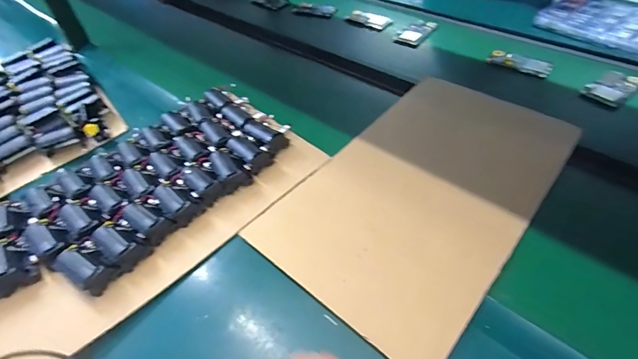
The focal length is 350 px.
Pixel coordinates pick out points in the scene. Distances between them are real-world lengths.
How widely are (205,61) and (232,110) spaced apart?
911 mm

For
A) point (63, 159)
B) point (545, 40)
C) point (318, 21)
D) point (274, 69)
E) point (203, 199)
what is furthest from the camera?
point (274, 69)

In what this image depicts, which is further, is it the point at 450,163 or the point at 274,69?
the point at 274,69

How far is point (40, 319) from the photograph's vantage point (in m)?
0.44

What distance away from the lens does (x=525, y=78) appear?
2.498ft

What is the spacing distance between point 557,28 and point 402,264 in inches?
29.23

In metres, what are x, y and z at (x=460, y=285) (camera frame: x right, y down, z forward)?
(0.176, 0.132, 0.443)

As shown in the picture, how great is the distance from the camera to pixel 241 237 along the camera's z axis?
1.678 ft

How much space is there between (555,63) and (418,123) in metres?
0.37

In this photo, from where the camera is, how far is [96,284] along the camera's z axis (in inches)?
18.06

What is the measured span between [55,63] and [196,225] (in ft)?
2.07

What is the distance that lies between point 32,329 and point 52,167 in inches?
13.89

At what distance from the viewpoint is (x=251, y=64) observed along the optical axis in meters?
1.48

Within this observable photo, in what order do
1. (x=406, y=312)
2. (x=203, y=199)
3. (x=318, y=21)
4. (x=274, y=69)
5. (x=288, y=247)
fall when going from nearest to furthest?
1. (x=406, y=312)
2. (x=288, y=247)
3. (x=203, y=199)
4. (x=318, y=21)
5. (x=274, y=69)

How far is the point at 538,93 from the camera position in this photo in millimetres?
751

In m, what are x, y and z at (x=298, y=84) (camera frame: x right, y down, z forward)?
(-0.086, -0.403, 1.512)

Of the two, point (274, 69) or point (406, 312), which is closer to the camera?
point (406, 312)

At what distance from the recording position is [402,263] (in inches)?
18.72

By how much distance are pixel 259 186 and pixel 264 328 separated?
22.3cm

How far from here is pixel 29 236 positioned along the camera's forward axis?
492 mm

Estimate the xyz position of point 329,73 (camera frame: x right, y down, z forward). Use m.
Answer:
(0.043, -0.417, 1.400)

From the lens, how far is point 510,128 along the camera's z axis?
586 mm

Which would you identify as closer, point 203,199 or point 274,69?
point 203,199
